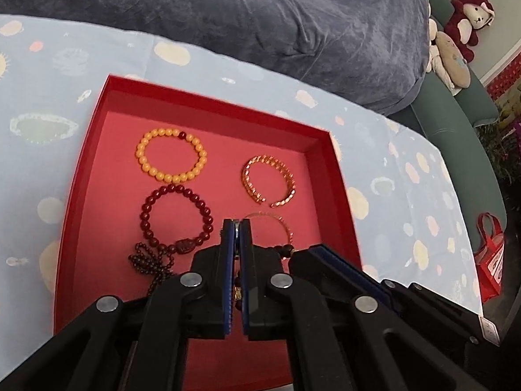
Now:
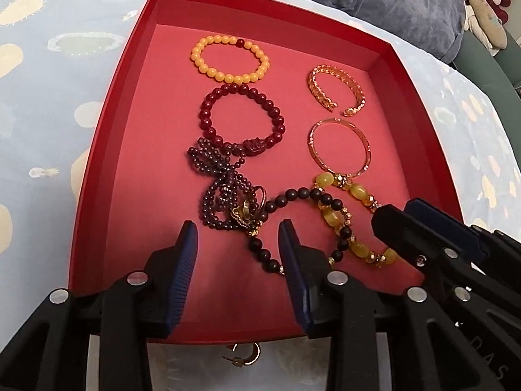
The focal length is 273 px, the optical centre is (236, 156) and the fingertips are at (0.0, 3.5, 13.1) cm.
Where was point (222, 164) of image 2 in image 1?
[156, 267]
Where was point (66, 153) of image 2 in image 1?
[34, 245]
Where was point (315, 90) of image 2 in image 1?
[247, 185]
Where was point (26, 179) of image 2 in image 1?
[4, 265]
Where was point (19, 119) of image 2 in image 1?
out of view
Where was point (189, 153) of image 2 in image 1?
[130, 257]
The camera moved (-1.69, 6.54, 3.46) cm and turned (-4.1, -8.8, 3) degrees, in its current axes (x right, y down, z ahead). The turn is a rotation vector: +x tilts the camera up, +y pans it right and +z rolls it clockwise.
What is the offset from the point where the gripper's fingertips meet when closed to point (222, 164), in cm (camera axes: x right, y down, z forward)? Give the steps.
Same point in image 1: (156, 267)
Lens distortion: too large to triangulate
Depth by eye ~ 16.1 cm
Right of the camera = (x - centre x) * depth / focal length = (222 - 236) * 16.1 / 273 = -0.8 cm
Down from the camera = (y - centre y) * depth / focal length = (164 - 156) * 16.1 / 273 = 0.5 cm
From the fingertips = (right, down, depth) - fingertips = (-0.8, 0.5, 16.1) - (0.0, 3.5, 13.1) = (-0.8, -3.0, 3.0) cm
Between the fingers? no
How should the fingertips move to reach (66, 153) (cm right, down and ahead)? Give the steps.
Same point in image 1: (34, 245)
Lens distortion: too large to triangulate
Depth by eye ~ 14.8 cm
Right of the camera ~ -10.8 cm
Down from the camera ~ -0.2 cm
From the fingertips = (right, down, depth) - fingertips = (-10.8, -0.2, 14.8) - (0.0, 3.5, 13.1) = (-10.8, -3.7, 1.7) cm
Between the fingers? no
